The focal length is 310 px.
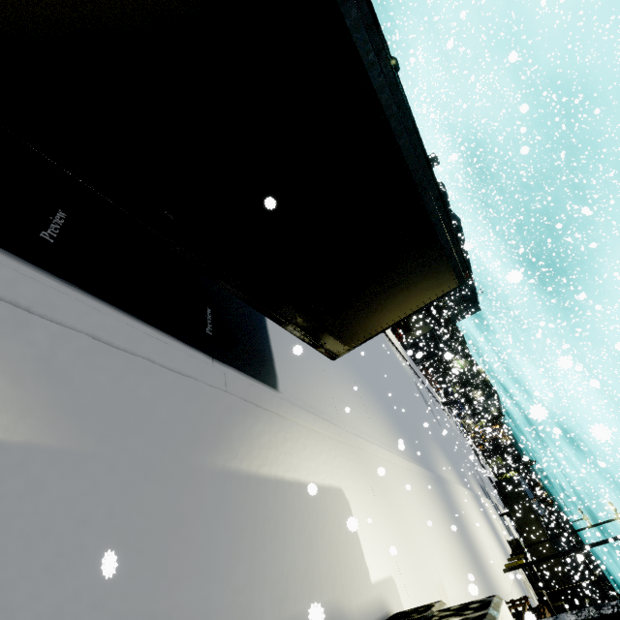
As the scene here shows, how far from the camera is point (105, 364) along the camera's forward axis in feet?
10.2

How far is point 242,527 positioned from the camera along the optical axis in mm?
3539

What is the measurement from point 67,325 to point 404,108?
3861 millimetres

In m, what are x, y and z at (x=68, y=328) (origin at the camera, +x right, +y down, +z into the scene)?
(-2.32, 0.18, 2.97)

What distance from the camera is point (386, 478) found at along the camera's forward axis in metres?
8.80

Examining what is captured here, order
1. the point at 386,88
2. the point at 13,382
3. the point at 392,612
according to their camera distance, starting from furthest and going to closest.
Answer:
the point at 392,612
the point at 386,88
the point at 13,382

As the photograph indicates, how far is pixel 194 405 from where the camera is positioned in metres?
3.87

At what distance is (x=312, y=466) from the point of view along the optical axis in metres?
5.58

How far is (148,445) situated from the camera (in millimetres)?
3062

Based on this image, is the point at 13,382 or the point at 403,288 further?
the point at 403,288

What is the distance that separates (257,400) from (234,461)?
120 centimetres

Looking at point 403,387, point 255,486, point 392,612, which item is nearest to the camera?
point 255,486

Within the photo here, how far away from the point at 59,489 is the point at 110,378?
1.05 metres

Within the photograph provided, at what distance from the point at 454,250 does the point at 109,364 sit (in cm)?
469

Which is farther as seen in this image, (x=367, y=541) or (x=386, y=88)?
(x=367, y=541)

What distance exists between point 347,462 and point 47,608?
589 centimetres

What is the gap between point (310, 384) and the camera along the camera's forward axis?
8.28 metres

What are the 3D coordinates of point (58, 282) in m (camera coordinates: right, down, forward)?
(-2.72, -0.30, 3.35)

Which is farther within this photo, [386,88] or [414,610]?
[414,610]

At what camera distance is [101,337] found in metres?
3.21

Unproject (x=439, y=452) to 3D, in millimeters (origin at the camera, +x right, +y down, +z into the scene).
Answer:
(9576, 10580, 22953)

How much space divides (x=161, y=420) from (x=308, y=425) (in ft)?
11.4

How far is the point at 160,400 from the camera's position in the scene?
3467 millimetres
